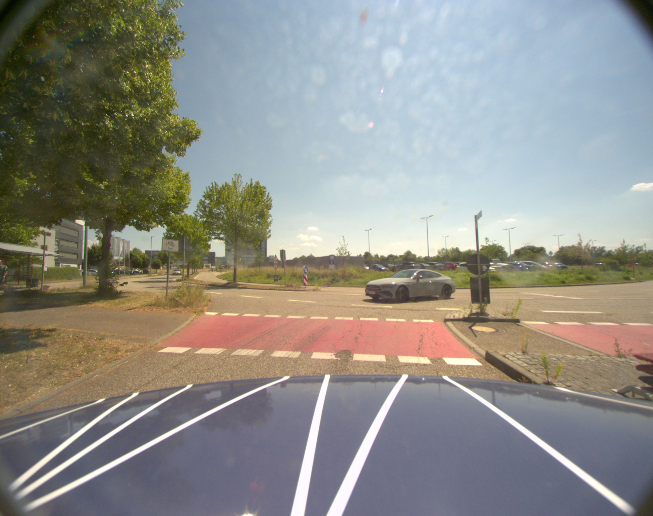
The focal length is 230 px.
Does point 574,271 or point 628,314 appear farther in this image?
point 574,271

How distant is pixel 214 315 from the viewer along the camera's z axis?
7.73m

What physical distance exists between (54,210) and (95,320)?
18.7 feet

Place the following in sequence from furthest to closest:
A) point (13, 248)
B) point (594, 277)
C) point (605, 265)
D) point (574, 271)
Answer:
point (605, 265)
point (574, 271)
point (594, 277)
point (13, 248)

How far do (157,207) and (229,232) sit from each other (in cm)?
668

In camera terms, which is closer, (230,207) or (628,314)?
(628,314)

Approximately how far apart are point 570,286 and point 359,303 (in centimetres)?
2008

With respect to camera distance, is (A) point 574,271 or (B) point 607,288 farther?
(A) point 574,271

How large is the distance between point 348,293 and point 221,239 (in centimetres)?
1235

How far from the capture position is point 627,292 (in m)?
13.8

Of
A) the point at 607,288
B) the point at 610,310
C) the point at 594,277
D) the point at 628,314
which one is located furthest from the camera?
the point at 594,277

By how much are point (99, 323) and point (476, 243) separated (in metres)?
10.8

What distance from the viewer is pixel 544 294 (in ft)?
43.8

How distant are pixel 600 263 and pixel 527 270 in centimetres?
1362

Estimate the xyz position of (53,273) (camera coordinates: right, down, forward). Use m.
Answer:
(-29.34, 1.43, 24.49)

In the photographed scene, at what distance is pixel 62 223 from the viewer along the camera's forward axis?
398 inches

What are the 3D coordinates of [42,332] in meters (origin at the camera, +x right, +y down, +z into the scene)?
(-6.94, 1.75, 5.58)

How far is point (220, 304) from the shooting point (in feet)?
31.2

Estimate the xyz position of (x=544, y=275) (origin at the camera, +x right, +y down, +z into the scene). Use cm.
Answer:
(2072, 145, 2192)

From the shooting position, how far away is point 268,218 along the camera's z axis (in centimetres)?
2172

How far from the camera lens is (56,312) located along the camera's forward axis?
25.0 feet

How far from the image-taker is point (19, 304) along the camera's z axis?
28.2ft

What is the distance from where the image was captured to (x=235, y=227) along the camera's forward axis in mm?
18663
